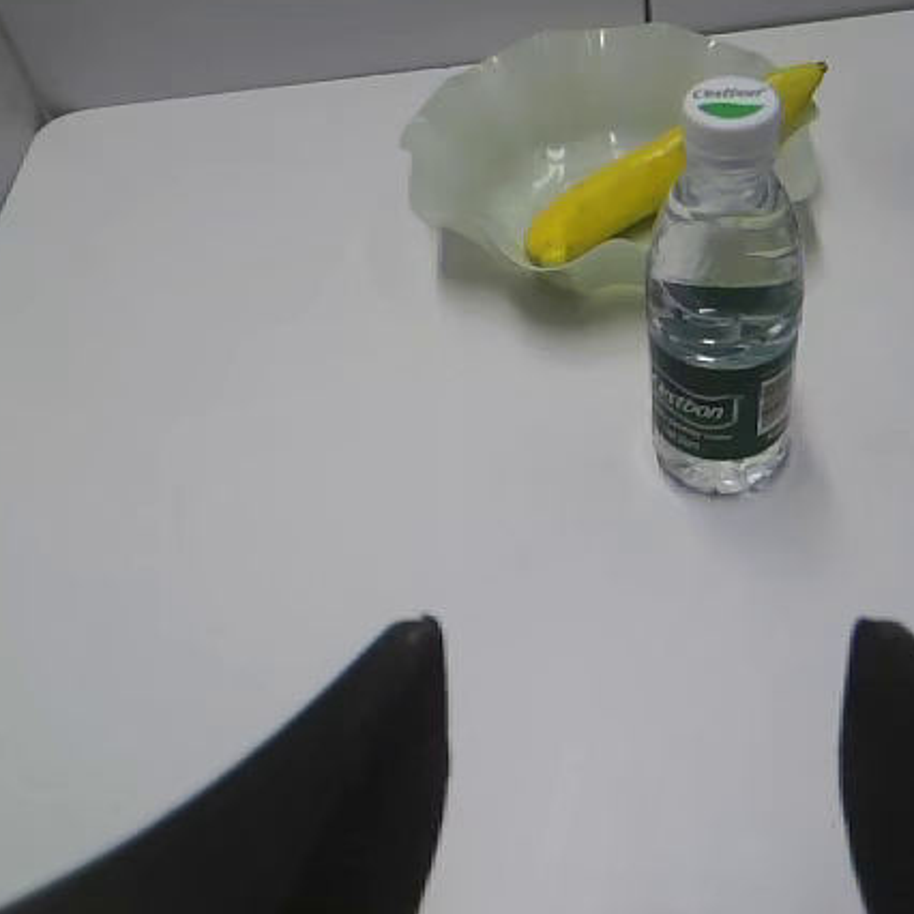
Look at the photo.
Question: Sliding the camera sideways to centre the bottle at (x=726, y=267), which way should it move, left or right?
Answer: right

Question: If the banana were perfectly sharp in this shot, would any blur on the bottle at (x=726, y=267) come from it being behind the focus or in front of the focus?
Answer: in front of the focus

